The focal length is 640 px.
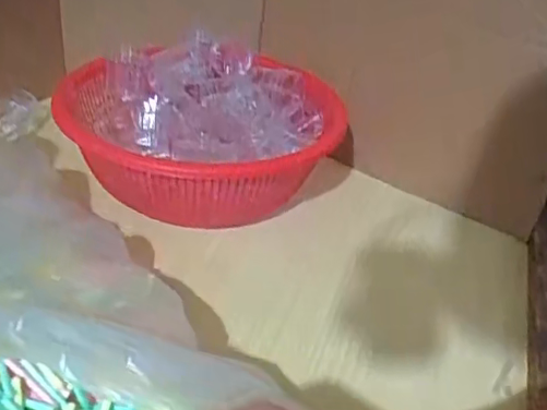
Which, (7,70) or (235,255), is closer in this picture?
(235,255)

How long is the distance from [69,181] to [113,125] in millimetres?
76

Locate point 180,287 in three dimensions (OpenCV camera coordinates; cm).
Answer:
(-7.3, 6.4, 49.8)

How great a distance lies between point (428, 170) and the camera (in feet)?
2.978

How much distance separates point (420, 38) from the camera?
0.554 m

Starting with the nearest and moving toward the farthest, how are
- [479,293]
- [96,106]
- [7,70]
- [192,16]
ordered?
[479,293], [96,106], [192,16], [7,70]

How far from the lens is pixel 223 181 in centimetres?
49.3

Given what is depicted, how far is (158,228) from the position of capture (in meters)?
0.565

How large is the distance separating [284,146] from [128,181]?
15.6 cm

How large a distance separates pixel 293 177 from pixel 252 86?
142 mm

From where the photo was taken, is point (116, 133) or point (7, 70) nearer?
point (116, 133)

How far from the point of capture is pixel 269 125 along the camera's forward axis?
0.587 metres

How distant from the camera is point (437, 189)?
917 mm

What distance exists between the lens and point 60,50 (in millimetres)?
833

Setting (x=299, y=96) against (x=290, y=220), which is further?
(x=299, y=96)

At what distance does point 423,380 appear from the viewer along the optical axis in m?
0.455

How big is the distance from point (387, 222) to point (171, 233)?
0.201 m

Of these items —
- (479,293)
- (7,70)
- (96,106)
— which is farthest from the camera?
(7,70)

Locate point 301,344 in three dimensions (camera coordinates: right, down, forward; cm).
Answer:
(2.6, 12.7, 58.3)

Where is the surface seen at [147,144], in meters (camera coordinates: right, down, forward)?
(-0.123, -0.059, 0.621)

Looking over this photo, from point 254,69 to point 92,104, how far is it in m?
0.171

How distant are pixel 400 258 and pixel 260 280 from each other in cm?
12.6

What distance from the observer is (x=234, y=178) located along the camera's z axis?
49.1 cm
